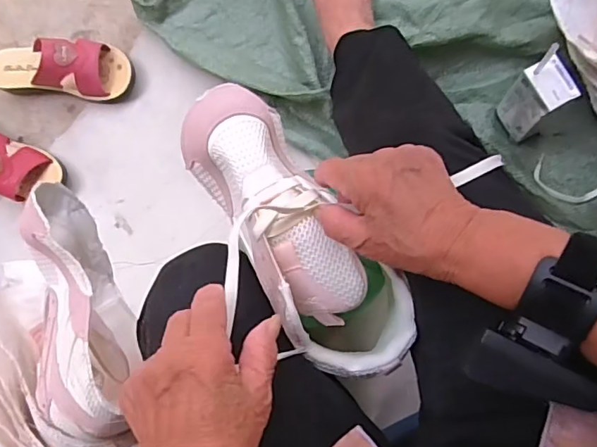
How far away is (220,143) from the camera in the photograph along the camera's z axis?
371 mm

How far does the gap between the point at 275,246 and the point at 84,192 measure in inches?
20.64

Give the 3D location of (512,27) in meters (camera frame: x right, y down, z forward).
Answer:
(0.270, -0.246, 0.673)

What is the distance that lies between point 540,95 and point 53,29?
706mm

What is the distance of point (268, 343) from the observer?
30.8 centimetres

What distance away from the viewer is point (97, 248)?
1.684ft

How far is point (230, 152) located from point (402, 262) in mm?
148

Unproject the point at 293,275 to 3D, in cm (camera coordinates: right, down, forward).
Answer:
(-0.4, 4.0, 37.0)

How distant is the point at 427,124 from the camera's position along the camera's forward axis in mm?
395

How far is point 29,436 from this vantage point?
0.428 m

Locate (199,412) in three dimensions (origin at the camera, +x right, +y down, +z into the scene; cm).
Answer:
(-5.2, 10.0, 25.8)

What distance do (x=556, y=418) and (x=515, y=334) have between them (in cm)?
5.9

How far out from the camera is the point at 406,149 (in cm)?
32.7

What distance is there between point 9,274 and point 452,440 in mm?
444

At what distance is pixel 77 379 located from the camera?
14.90 inches

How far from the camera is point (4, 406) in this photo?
16.98 inches

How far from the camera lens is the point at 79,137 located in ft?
2.595

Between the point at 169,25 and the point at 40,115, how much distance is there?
249 mm
